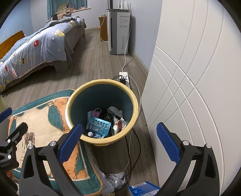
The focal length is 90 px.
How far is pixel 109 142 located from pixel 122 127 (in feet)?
0.667

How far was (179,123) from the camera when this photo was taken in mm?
244

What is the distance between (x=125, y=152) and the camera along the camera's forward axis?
44.2 centimetres

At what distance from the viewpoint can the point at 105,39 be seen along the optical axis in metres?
1.435

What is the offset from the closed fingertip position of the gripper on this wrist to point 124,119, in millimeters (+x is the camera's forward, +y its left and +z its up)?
(332, -27, -69)

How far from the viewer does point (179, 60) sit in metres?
0.211

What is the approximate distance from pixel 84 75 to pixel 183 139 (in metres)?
0.894

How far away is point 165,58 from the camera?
0.280 metres

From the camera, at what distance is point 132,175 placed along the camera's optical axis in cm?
35.6

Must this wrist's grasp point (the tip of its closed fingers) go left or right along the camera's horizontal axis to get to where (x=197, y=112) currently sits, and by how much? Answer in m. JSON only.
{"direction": "right", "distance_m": 0.192}

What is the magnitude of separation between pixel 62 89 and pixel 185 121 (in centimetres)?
88.4

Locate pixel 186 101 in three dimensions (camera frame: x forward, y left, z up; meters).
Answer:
(0.206, -0.187, -0.010)

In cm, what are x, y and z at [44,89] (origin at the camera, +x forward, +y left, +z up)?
(71.9, 77.5, 9.3)

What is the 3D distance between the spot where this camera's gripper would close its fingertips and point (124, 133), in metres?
0.138

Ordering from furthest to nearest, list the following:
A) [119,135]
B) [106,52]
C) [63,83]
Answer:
[106,52]
[63,83]
[119,135]

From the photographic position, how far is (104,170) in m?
0.371

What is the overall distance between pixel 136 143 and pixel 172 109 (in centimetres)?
29.9

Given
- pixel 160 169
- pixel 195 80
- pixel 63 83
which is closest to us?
pixel 195 80

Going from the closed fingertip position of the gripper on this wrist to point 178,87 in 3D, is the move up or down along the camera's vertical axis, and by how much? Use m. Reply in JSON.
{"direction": "up", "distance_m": 0.070}

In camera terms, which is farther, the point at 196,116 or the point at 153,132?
the point at 153,132

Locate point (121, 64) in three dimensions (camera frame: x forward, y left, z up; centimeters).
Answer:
(95.4, -1.8, 37.2)

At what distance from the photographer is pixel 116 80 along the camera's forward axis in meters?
0.787

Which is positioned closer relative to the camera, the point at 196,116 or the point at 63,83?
the point at 196,116

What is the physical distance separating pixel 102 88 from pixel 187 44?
1.190 ft

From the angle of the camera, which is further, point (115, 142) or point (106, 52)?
point (106, 52)

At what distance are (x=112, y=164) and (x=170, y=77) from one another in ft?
1.581

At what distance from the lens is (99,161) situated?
0.402 metres
